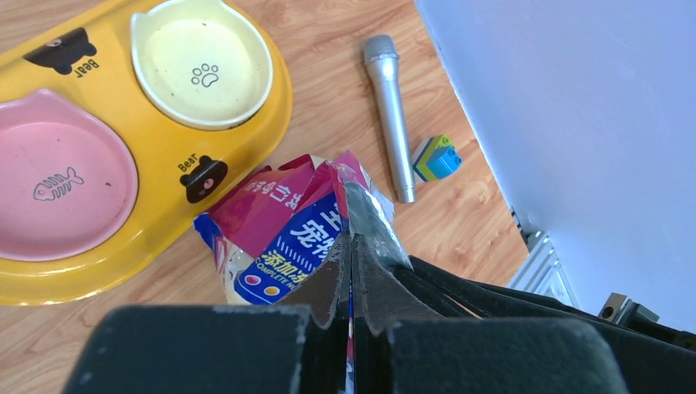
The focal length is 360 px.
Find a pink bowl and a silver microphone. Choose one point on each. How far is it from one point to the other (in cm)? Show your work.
Pink bowl: at (68, 172), depth ≈ 30.8 cm
Silver microphone: at (380, 48), depth ≈ 47.3 cm
Offset in the image plane ≈ 33.7 cm
Depth offset = 47.3 − 30.8 = 16.5 cm
Straight-line distance = √(offset in the image plane² + depth offset²) = √(33.7² + 16.5²) = 37.5 cm
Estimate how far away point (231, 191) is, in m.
0.389
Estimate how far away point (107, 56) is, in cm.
30.9
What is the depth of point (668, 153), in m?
0.502
